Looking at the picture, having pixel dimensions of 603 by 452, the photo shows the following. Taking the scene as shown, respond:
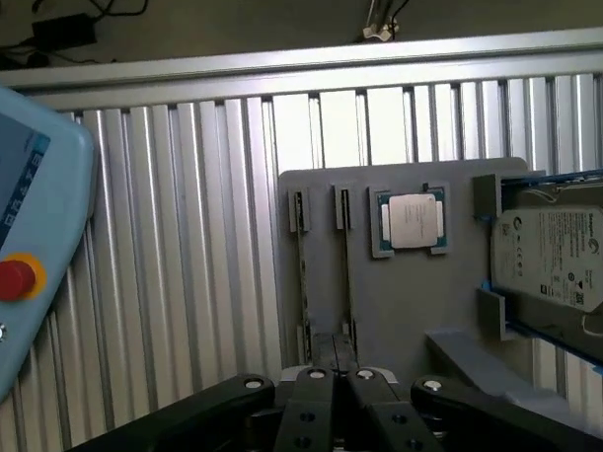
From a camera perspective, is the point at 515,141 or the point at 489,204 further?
the point at 515,141

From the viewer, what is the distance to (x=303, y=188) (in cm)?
30.0

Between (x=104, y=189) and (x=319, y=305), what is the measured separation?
208 mm

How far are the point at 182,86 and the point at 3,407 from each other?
0.320m

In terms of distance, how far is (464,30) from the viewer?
1.135 metres

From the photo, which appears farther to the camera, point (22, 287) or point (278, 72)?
point (278, 72)

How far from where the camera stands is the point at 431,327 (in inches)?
12.83

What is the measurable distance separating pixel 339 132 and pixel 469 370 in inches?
8.10

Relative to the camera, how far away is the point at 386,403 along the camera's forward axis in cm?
9.0

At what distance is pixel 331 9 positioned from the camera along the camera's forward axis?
1.157 metres

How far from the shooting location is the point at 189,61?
32.5 cm

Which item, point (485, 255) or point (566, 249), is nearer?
point (566, 249)

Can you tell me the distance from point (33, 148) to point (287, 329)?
24.6 centimetres

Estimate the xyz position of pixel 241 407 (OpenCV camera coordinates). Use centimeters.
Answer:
(-1.5, 4.5, 9.5)

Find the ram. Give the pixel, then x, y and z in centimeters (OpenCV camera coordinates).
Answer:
(345, 278), at (3.7, 4.4, 32.5)

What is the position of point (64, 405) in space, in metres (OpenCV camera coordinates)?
(-0.210, 0.159, 0.337)

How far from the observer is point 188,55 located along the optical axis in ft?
3.841

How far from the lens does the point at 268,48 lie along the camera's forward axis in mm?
1161
